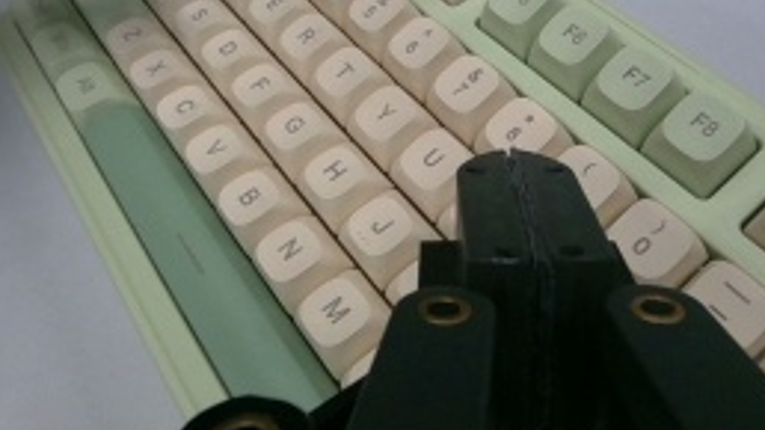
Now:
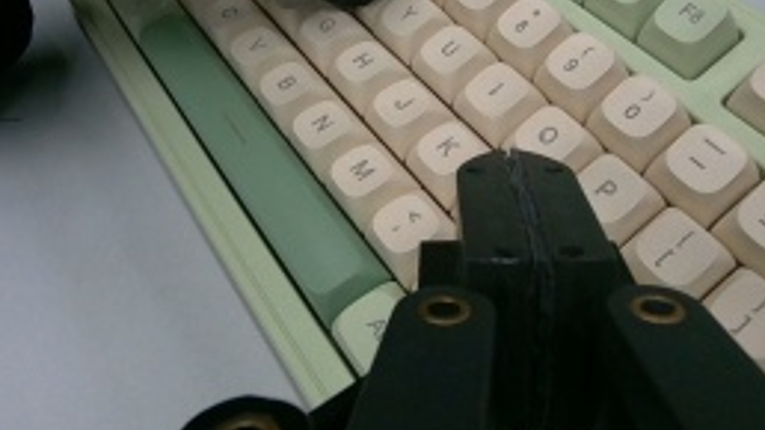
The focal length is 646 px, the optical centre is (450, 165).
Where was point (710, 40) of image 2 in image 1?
[726, 156]
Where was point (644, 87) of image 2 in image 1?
[655, 215]
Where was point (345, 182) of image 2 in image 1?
[317, 325]
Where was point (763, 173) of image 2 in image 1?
out of view
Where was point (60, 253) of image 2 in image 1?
out of view
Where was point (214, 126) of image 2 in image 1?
[168, 248]
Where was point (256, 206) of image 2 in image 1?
[215, 354]
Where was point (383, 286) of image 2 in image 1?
out of view
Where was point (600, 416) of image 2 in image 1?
on the gripper
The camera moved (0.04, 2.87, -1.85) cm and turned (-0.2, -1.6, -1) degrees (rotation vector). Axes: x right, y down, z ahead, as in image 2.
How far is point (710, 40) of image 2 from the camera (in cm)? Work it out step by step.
Same point in image 1: (726, 156)
Lens distortion: small
With the camera's turn undone = (726, 156) rotated by (0.2, 1.6, 1) degrees = (748, 159)
Parallax in y = 159 - 40 = 119 px
Pixels from centre = 159 - 165 = -6 px
Depth = (focal length * move down - pixels from centre * move ahead) / parallax = (646 * 2.87 - (-6) * (-1.85)) / 119 = (1854.02 - 11.1) / 119 = 1842.92 / 119 = 15.5 cm
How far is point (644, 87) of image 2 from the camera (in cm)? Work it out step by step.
Same point in image 1: (655, 215)
Lens distortion: small
With the camera's turn undone = (655, 215) rotated by (0.2, 1.6, 1) degrees = (674, 217)
Parallax in y = 217 - 87 = 130 px
Pixels from centre = 217 - 165 = 52 px
Depth = (focal length * move down - pixels from centre * move ahead) / parallax = (646 * 2.87 - 52 * (-1.85)) / 130 = (1854.02 - (-96.2)) / 130 = 1950.22 / 130 = 15.0 cm
